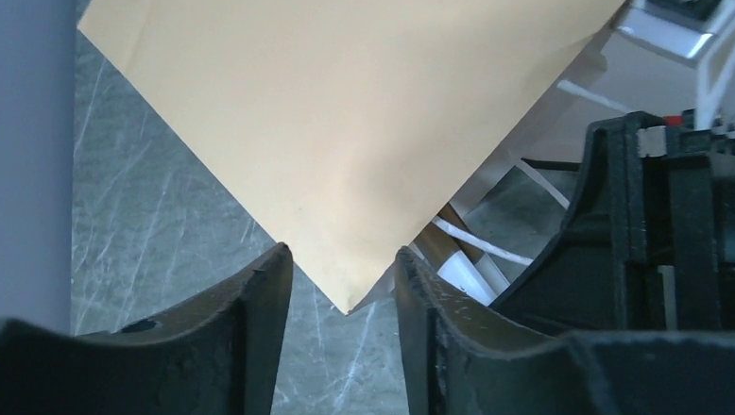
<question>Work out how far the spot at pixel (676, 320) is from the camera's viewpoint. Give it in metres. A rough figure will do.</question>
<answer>The spot at pixel (676, 320) lies at roughly 0.12 m from the camera.</answer>
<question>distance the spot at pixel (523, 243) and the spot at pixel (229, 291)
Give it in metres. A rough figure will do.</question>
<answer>The 3D distance between the spot at pixel (523, 243) and the spot at pixel (229, 291) comes to 0.24 m.</answer>
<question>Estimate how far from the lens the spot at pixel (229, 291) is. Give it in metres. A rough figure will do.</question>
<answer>Judging by eye, the spot at pixel (229, 291) is 0.09 m from the camera.</answer>
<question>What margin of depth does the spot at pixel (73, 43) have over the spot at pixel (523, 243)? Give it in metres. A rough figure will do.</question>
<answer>The additional distance from the camera to the spot at pixel (73, 43), beyond the spot at pixel (523, 243), is 0.14 m.</answer>
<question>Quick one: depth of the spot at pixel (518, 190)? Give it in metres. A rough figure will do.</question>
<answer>Measured from the camera, the spot at pixel (518, 190) is 0.29 m away.</answer>
